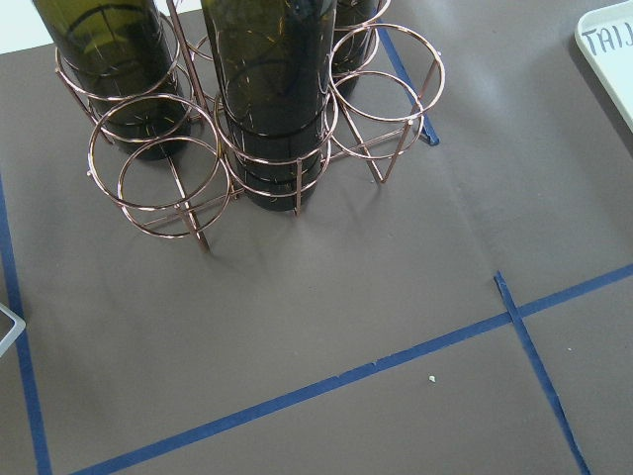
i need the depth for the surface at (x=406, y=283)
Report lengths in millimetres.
410 millimetres
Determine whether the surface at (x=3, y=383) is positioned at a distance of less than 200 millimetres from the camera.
no
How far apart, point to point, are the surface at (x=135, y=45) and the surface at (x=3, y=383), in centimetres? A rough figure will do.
28 centimetres
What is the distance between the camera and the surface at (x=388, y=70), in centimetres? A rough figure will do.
48 centimetres
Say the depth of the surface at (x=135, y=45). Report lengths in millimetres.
315 millimetres
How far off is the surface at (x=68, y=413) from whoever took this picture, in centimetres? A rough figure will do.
36 centimetres
